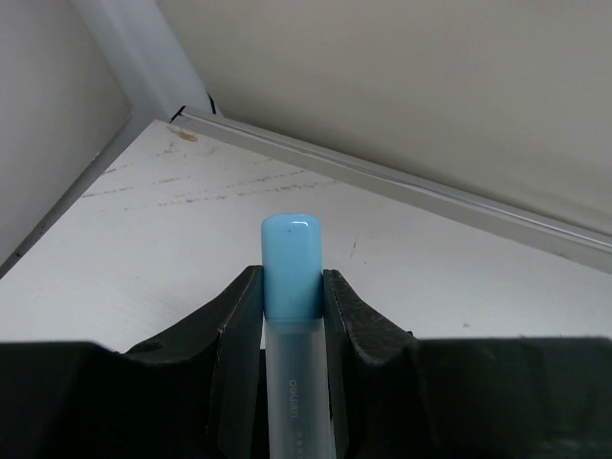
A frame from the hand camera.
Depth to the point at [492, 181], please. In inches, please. Around 14.0 inches.
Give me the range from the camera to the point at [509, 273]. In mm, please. I'd say 317 millimeters.
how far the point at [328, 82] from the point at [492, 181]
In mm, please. Roughly 184 millimeters.
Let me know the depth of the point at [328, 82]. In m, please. About 0.365 meters from the camera.
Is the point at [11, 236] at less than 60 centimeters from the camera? yes
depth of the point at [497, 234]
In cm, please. The camera is 34.1 centimeters from the point at [497, 234].
